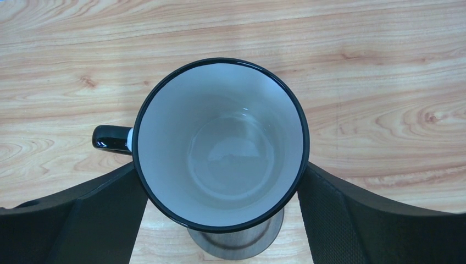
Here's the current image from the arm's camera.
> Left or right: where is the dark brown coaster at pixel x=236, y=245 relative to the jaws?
right
